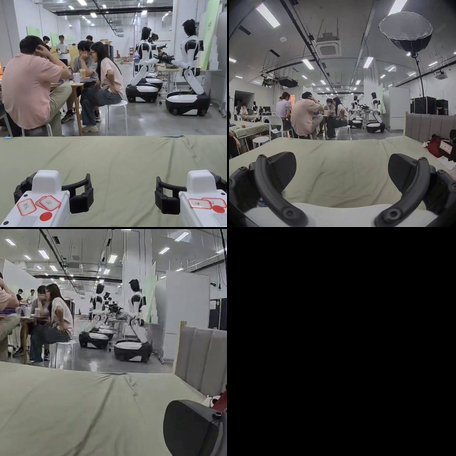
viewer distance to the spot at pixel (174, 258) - 7.5 metres
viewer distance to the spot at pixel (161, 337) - 3.3 metres
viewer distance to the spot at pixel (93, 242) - 7.4 metres
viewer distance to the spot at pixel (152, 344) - 3.8 metres
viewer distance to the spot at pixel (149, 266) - 5.6 metres
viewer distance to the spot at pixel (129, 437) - 0.5 metres
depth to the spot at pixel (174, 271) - 2.9 metres
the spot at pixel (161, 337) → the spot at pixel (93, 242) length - 6.7 metres
